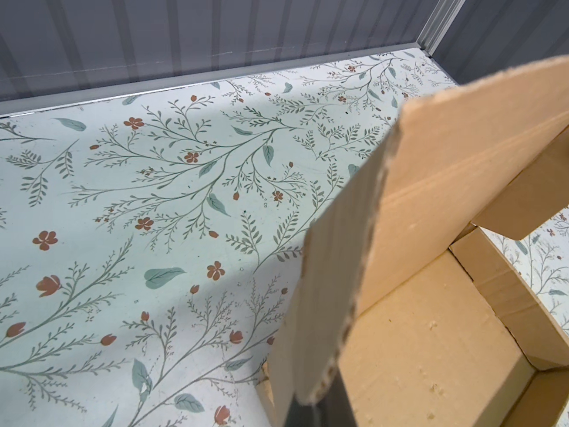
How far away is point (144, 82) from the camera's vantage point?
0.413 metres

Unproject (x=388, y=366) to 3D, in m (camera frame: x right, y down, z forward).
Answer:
(0.099, 0.133, 0.269)

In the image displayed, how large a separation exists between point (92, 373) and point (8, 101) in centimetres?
29.7

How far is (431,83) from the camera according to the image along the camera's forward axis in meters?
0.561

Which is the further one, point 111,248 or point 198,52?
point 198,52

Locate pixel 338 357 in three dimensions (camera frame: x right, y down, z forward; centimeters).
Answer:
(1.3, 3.1, 6.8)

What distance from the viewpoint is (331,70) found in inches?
19.68

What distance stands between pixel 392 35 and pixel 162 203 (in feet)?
1.957

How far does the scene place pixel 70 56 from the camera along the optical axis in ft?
1.180

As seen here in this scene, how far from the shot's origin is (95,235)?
28.9 centimetres

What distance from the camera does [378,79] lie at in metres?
0.520

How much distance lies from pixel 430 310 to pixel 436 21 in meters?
0.649

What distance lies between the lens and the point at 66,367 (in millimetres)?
239

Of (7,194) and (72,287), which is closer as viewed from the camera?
(72,287)

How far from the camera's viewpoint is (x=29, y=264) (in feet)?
0.878

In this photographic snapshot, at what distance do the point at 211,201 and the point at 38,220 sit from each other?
145mm

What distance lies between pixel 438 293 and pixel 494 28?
22.85 inches

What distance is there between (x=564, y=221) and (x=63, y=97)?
0.747 metres

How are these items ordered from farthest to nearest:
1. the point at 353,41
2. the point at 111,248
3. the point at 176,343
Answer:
the point at 353,41 → the point at 111,248 → the point at 176,343

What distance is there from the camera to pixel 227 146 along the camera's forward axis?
1.217 feet

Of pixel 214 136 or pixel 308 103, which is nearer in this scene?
pixel 214 136

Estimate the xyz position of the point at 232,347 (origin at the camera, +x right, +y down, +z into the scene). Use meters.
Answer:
(-0.042, 0.108, 0.265)

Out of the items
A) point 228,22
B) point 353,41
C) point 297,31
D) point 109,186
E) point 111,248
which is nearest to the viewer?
point 111,248
